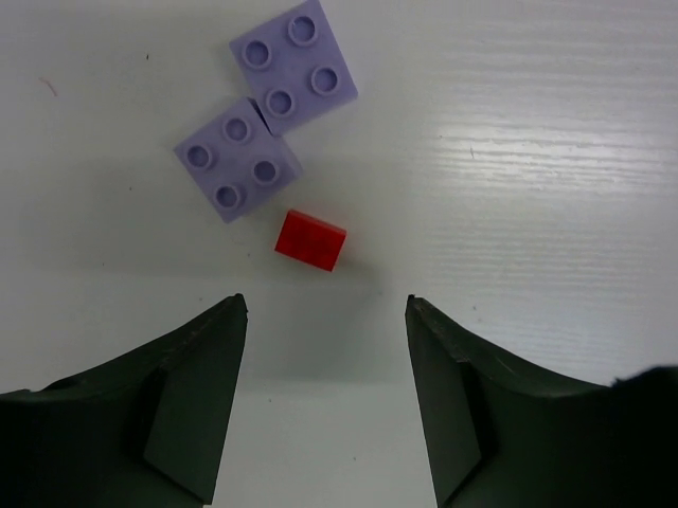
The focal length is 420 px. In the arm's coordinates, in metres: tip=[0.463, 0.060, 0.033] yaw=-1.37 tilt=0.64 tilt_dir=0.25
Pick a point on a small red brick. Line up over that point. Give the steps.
Small red brick: at (309, 240)
Going straight down, the gripper lands at: (328, 286)
Offset right in the picture ≈ -0.007 m
Offset up in the picture ≈ 0.022 m
Picture right, in the arm's axes = (cos(yaw), sin(yaw)) = (cos(-1.37), sin(-1.37)) = (0.199, -0.980)
Picture up, in the arm's axes = (-sin(yaw), cos(yaw)) = (0.980, 0.199)
Move = offset right · picture right + offset up · picture up = -0.007 · (0.199, -0.980) + 0.022 · (0.980, 0.199) = (0.020, 0.011) m
Target = tip + move = (0.463, 0.060) + (0.020, 0.011) = (0.483, 0.071) m
Distance to move = √(0.020² + 0.011²) = 0.023 m
Lined up before moving (within 0.02 m)? 0.023 ≥ 0.02, so no
